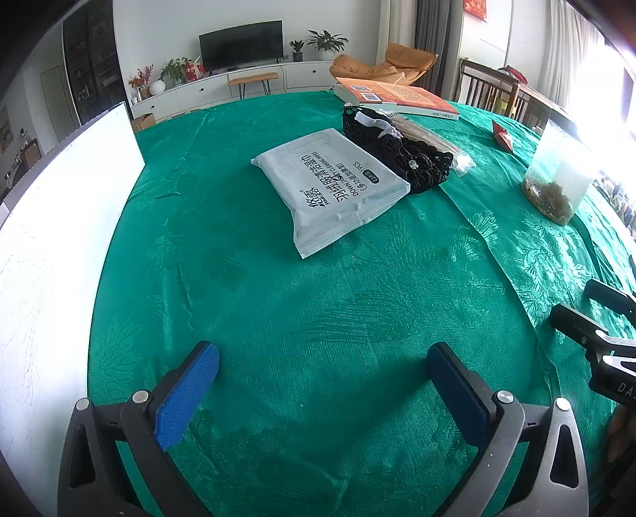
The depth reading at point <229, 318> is 12.2 cm.
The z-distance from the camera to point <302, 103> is 34.1 cm.
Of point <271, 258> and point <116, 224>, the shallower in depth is point <271, 258>.
